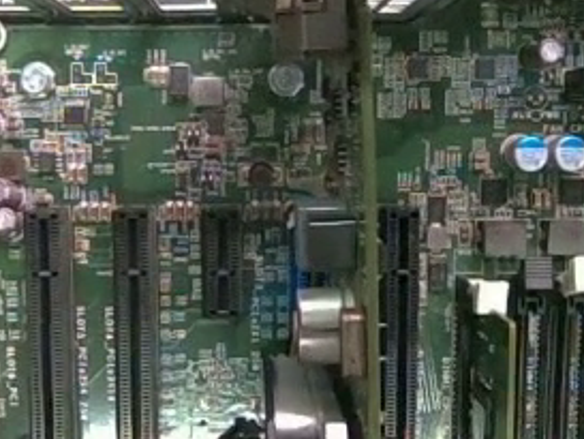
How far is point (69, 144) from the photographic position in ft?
0.641

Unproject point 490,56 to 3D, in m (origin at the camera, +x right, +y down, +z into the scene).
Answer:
(0.046, -0.038, 0.198)

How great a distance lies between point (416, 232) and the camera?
0.195m

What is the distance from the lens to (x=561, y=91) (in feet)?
0.652

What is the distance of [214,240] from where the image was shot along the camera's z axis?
19.7 centimetres

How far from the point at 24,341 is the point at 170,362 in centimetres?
3.5

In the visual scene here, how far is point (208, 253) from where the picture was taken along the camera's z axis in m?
0.198

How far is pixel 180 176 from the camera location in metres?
0.198

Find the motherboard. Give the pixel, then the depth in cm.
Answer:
[155,133], 19.6 cm

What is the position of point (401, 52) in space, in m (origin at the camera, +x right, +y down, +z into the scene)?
(0.025, -0.039, 0.197)

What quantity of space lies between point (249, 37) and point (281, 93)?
0.049ft

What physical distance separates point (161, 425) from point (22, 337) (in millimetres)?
39

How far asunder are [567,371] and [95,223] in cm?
11.8

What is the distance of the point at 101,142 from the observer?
19.6 cm

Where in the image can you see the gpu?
(330, 318)

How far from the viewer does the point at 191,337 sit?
7.92 inches
